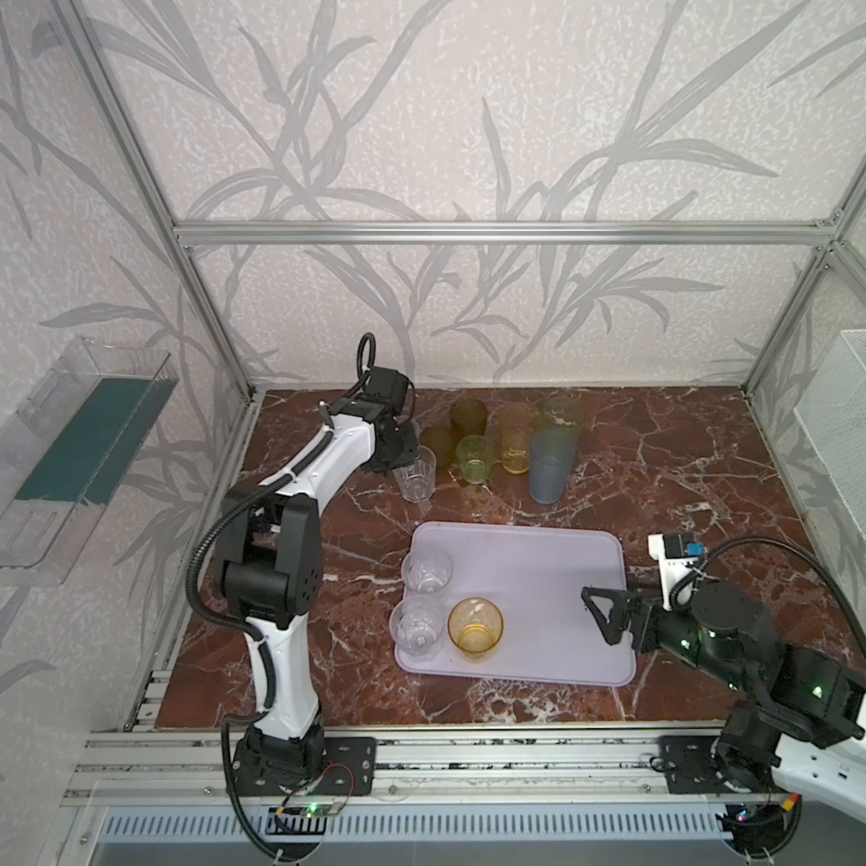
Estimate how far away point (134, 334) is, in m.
0.895
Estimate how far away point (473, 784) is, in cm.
74.1
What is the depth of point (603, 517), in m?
1.024
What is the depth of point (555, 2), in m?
0.733
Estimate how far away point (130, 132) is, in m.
0.824
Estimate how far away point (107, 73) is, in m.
0.776
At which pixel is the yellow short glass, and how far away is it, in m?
(476, 624), 0.869 m
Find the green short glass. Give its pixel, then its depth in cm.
(476, 452), 107.2 cm
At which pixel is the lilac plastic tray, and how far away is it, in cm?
(538, 577), 96.7 cm
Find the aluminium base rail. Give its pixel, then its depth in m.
(112, 766), 0.766 m
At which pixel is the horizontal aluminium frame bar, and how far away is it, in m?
(790, 234), 0.969 m
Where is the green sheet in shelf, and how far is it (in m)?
(112, 425), 0.676 m
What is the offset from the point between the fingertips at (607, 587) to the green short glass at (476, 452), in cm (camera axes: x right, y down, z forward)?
-18.1, -17.4, 33.6
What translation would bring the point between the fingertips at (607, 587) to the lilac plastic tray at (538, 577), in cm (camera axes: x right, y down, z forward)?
-6.8, 4.9, 23.1
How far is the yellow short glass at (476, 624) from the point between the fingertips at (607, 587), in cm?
24.6
